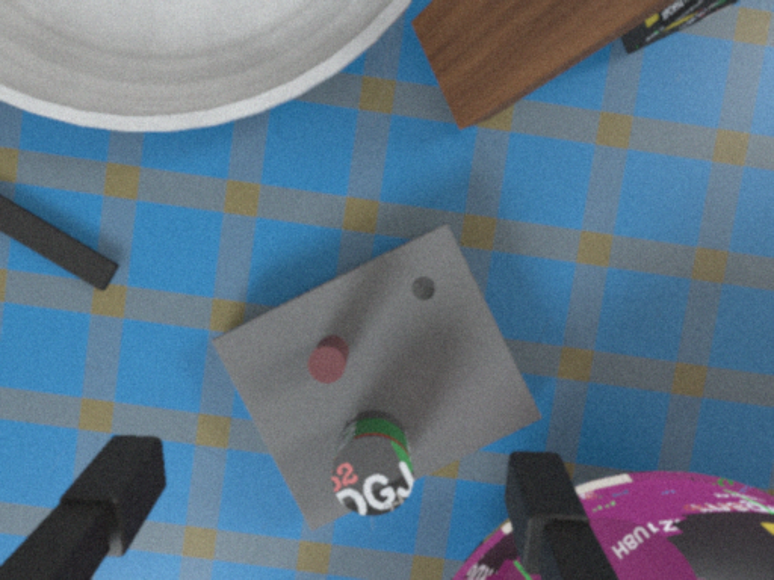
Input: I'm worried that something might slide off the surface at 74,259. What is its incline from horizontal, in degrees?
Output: approx. 0°
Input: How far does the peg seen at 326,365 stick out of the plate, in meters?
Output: approx. 0.024 m
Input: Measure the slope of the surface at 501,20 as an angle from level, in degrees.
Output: approx. 55°
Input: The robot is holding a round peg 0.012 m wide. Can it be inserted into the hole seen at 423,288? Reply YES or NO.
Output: NO
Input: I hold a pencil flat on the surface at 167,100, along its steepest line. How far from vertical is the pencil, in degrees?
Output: approx. 58°
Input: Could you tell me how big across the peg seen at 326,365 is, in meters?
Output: approx. 0.012 m
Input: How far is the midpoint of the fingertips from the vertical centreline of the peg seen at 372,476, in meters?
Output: approx. 0.028 m
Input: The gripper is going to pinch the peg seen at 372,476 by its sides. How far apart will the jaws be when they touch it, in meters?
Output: approx. 0.025 m
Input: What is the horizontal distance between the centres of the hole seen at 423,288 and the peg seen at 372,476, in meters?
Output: approx. 0.059 m
